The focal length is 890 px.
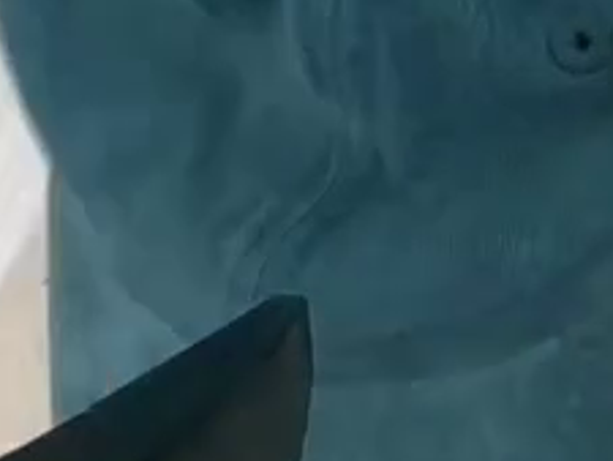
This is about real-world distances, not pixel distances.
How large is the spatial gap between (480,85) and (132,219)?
0.068 metres

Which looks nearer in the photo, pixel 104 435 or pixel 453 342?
pixel 104 435

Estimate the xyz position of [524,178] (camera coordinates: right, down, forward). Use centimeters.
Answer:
(3.7, -0.9, 14.8)

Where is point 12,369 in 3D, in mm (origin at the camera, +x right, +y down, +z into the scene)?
(-70, 33, 233)

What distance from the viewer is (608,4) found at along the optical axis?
133 millimetres

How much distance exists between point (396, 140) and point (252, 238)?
0.032 meters

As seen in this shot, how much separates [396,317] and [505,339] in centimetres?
2.2

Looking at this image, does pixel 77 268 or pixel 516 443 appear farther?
pixel 77 268

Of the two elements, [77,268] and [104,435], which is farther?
[77,268]

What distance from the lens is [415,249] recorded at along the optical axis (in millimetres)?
155

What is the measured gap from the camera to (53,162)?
0.173 m

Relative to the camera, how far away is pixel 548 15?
13.6 cm

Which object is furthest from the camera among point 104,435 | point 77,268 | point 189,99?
point 77,268

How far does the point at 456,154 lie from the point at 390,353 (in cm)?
4.1

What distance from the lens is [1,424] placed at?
9.23 inches

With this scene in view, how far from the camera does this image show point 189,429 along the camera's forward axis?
0.075m

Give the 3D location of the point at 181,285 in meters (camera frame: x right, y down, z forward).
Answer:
(-0.022, 0.010, 0.169)

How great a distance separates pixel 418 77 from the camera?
14.5cm

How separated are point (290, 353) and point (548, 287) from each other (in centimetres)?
7.4

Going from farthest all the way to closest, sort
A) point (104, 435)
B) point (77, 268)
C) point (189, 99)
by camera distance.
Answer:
point (77, 268), point (189, 99), point (104, 435)

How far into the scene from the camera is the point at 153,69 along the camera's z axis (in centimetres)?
16.0

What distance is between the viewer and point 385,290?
15.8cm
